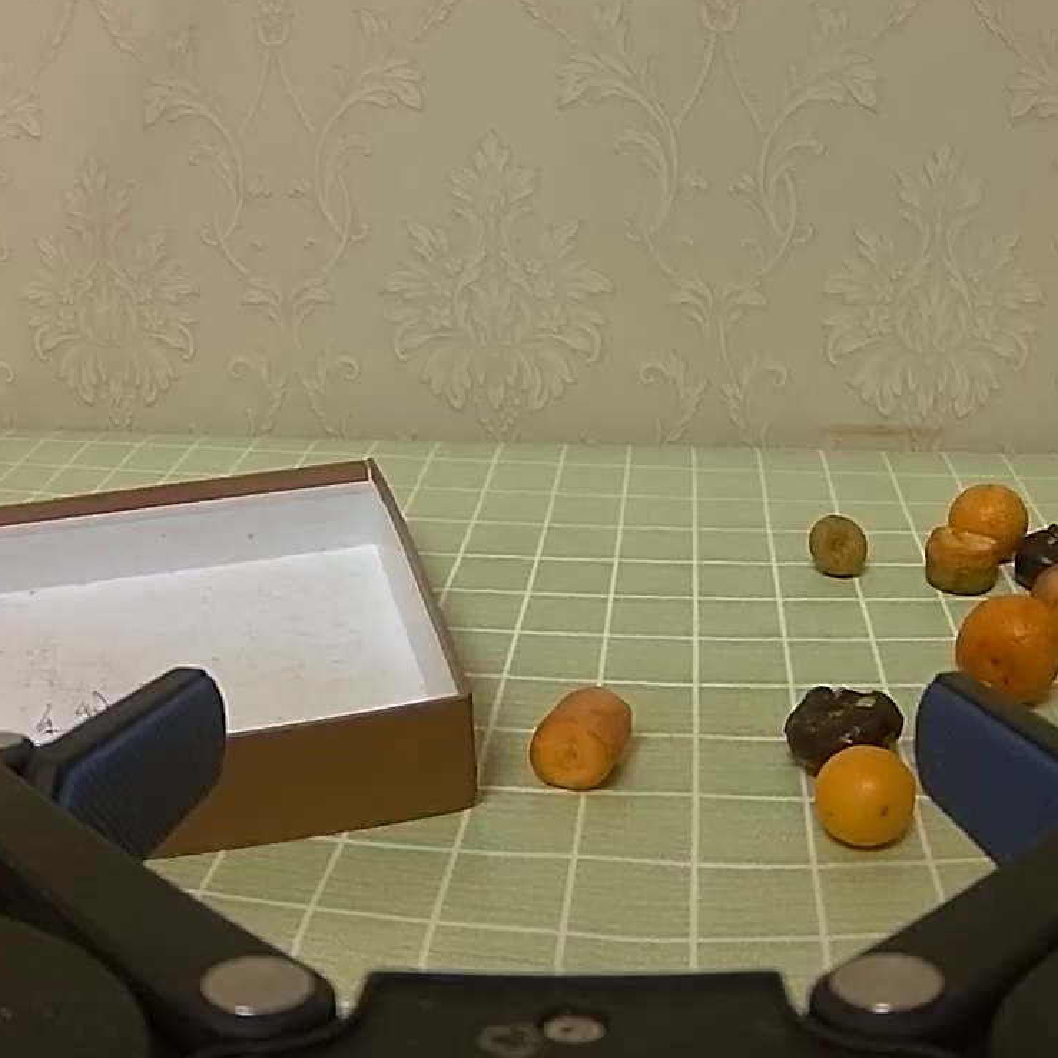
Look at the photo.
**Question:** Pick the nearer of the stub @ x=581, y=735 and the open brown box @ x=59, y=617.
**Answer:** The stub is in front.

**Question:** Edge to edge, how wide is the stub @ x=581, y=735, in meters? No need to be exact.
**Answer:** It measures about 0.03 m.

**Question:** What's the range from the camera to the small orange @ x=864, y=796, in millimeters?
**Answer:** Approximately 309 mm.

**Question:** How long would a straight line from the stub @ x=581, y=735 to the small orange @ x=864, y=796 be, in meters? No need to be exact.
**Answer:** Around 0.10 m, point to point.

